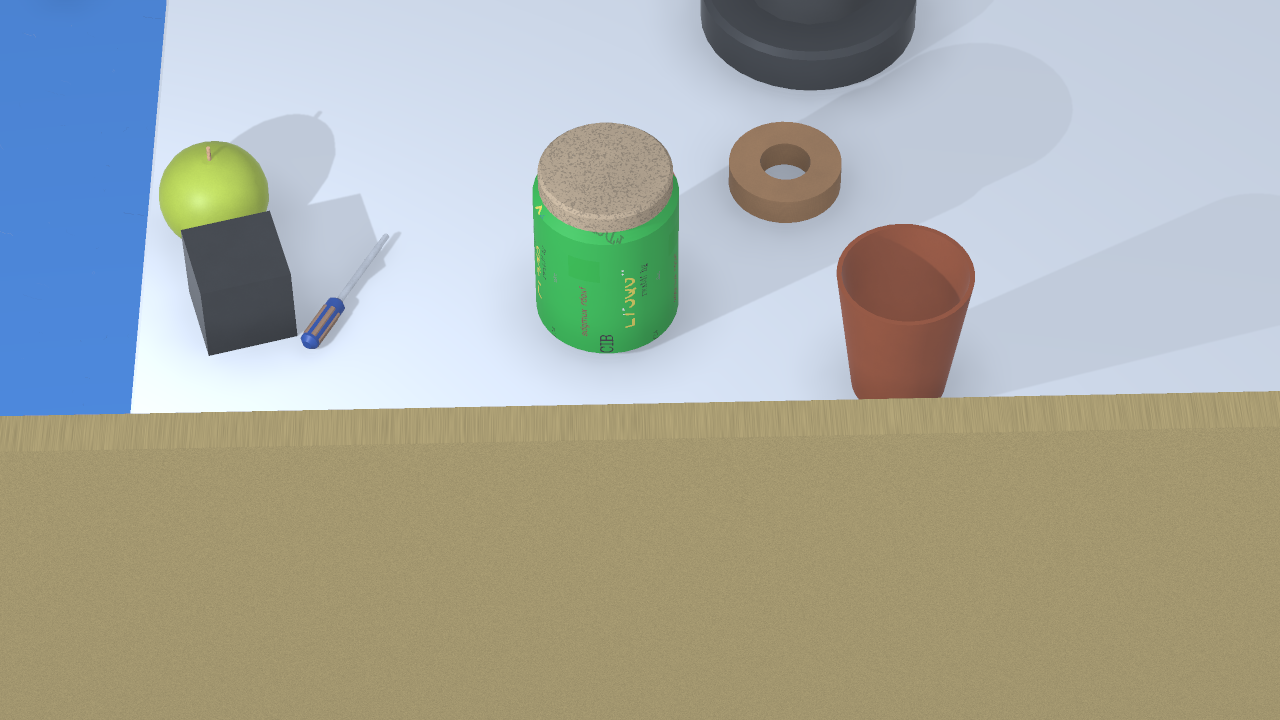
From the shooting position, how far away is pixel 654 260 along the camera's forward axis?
7.432 feet

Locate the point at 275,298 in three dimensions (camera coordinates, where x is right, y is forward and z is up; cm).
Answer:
(-22.1, 229.9, 3.7)

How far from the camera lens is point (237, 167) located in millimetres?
2343

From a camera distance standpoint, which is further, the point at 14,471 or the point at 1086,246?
the point at 1086,246

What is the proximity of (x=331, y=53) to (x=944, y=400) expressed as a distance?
37.43 inches

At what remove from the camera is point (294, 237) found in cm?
238.5

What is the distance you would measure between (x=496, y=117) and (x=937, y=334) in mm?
383

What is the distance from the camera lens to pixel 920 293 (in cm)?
228.7

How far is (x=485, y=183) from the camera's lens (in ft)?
7.925

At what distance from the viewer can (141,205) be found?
332.1cm

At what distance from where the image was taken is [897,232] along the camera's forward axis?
7.411 feet

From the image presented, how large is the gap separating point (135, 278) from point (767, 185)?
101.7cm

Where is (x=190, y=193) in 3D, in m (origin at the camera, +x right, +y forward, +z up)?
(-0.276, 2.334, 0.102)

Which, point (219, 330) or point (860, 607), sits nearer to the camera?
point (860, 607)

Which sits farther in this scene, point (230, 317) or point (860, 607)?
point (230, 317)

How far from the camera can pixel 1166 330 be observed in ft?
7.644

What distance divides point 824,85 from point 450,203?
0.850 feet
